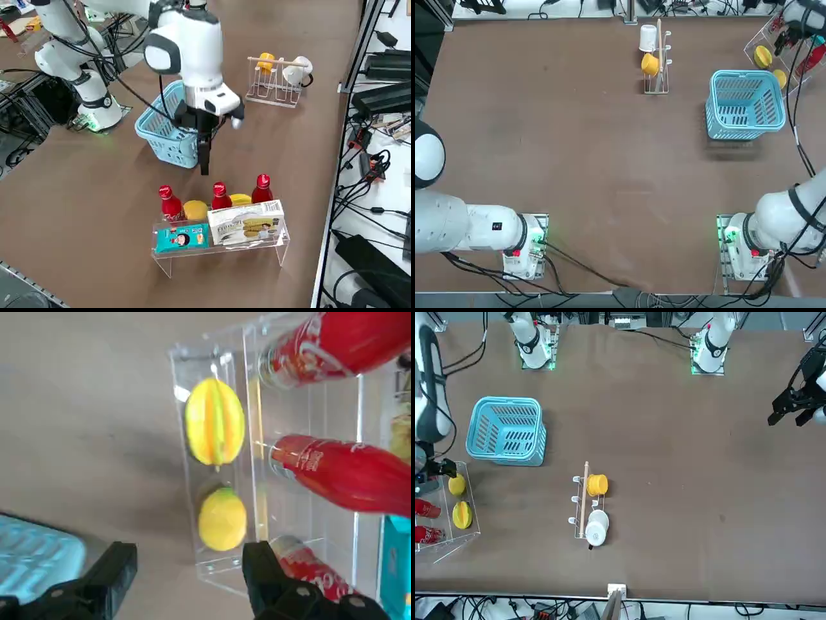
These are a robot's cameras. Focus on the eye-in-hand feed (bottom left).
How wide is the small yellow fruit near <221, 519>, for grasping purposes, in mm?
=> 63 mm.
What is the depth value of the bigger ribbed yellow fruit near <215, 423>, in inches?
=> 10.9 in.
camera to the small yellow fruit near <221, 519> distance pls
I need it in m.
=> 0.315 m.
